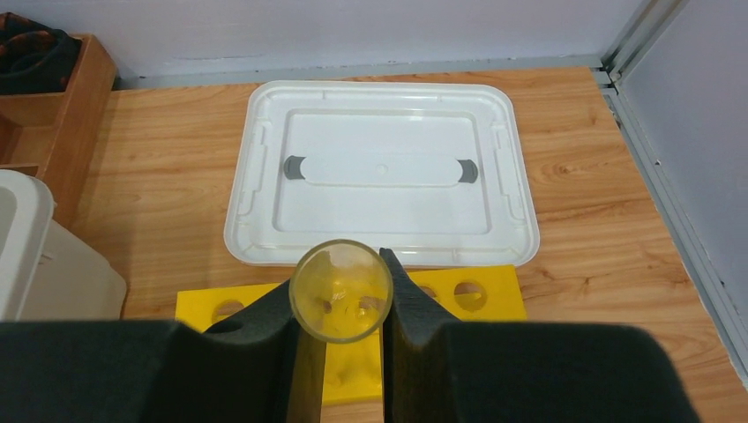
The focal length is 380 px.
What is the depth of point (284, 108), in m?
0.428
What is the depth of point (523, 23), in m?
0.457
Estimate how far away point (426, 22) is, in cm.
44.2
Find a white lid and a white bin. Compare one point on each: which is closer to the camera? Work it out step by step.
White lid: at (364, 154), depth ~ 40.8 cm
White bin: at (61, 284), depth ~ 23.8 cm
Compare the depths: 23.8 < 40.8
Closer: white bin
